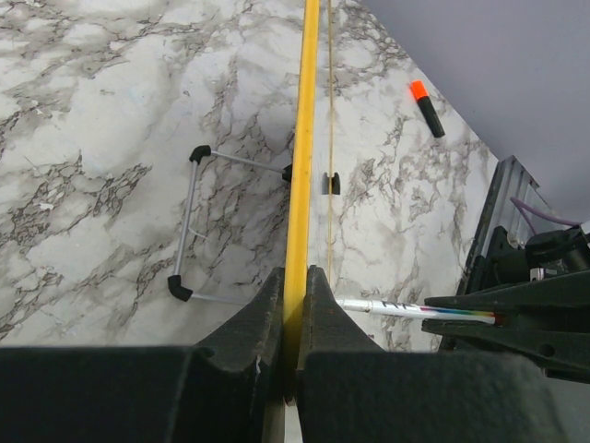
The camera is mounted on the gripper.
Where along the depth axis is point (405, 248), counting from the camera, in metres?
0.519m.
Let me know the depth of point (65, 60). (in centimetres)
37.4cm.
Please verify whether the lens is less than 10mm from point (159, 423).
No.
